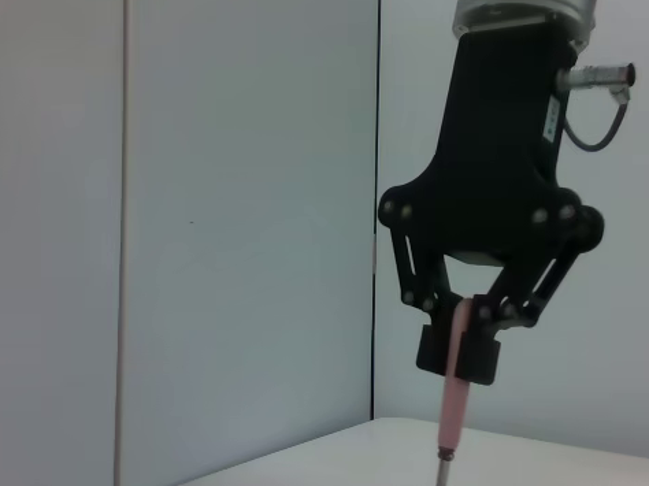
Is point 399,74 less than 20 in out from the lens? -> no
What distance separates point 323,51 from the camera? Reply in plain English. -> It's roughly 32.4 in from the lens.
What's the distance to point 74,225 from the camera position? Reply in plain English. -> Somewhere near 22.0 in.
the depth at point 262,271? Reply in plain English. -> 29.4 in.
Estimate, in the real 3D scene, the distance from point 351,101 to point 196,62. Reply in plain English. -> Roughly 9.8 in in a straight line.
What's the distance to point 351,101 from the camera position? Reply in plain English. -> Roughly 34.3 in.
